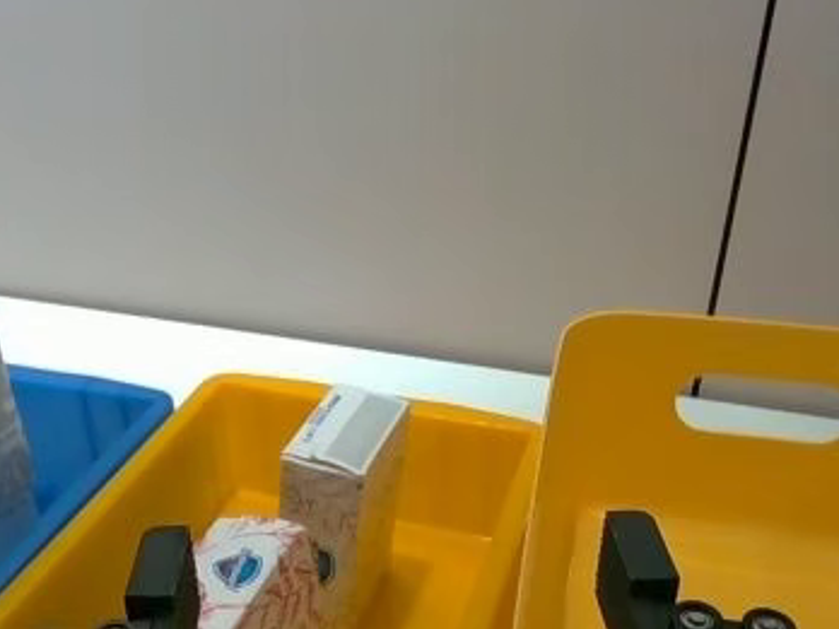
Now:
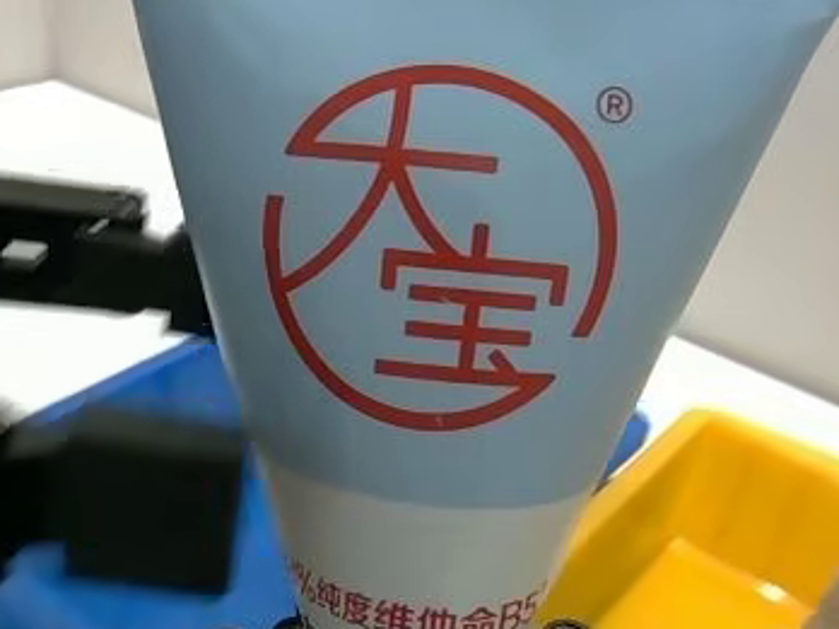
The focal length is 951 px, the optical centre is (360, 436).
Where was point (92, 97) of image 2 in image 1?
out of view
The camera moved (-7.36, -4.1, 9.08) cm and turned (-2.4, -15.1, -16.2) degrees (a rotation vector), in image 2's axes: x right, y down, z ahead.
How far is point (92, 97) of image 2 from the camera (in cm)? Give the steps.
Same point in image 1: out of view, so can't triangulate
Depth by eye ≈ 84.2 cm
